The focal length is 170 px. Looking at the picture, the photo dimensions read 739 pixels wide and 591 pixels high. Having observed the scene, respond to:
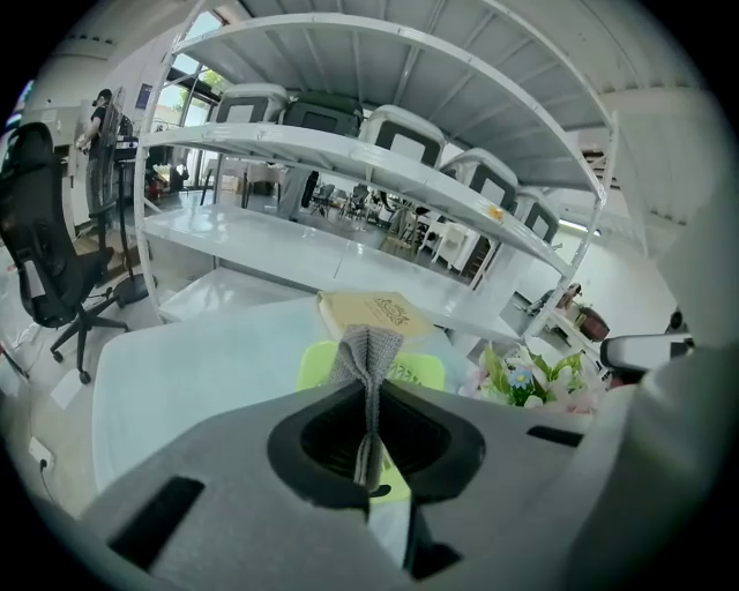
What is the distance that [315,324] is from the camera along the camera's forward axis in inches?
12.58

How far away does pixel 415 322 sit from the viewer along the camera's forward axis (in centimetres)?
36.5

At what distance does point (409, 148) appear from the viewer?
1.659 ft

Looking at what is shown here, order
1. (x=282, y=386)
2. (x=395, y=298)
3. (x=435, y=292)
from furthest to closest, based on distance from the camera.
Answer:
1. (x=435, y=292)
2. (x=395, y=298)
3. (x=282, y=386)

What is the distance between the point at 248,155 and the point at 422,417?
51.74 inches

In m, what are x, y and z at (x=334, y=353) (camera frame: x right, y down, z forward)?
(-0.027, 0.047, 0.131)

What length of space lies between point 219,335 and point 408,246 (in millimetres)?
2361

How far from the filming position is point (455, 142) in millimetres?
762

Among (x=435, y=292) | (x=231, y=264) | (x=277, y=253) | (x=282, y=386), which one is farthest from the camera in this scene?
(x=231, y=264)

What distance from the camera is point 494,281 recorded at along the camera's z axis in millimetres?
1069

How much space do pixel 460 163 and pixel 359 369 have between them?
78.3cm

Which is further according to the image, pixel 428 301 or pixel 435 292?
pixel 435 292

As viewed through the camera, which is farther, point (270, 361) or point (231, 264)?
point (231, 264)

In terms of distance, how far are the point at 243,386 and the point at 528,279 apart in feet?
17.460

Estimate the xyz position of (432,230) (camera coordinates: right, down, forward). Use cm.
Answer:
(135.4, -134.9, 345.8)

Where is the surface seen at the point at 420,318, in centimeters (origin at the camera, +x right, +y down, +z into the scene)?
(12.0, 5.7, 38.8)

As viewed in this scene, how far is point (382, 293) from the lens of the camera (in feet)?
1.418

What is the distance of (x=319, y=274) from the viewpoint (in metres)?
0.537

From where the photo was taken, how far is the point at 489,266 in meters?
1.130

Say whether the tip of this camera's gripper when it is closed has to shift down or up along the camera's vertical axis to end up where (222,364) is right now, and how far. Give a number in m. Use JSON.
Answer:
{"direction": "down", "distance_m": 0.044}

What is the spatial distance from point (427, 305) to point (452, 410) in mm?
594

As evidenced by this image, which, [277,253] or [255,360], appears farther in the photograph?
[277,253]

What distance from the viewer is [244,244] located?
1.770 ft

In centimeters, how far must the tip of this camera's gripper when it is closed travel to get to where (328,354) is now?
4.4

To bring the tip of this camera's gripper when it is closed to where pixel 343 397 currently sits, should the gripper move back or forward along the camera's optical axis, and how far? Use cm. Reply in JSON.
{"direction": "back", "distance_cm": 3.1}

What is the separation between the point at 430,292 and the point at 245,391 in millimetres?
739

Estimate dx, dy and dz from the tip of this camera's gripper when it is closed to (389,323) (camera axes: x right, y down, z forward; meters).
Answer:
(0.032, 0.005, 0.221)
